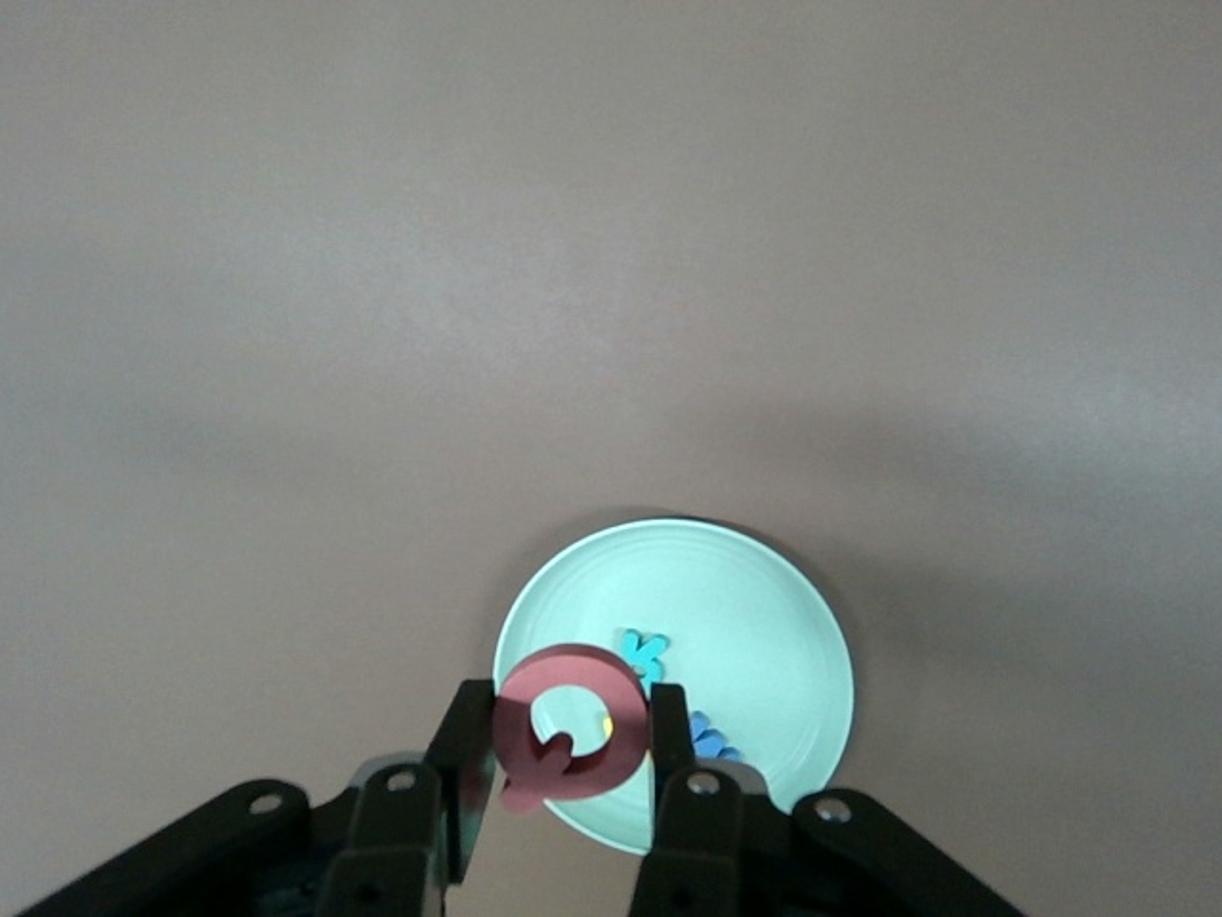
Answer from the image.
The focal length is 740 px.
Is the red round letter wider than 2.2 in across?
no

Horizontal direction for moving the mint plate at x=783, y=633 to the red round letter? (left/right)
left

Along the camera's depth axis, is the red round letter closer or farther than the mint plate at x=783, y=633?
closer

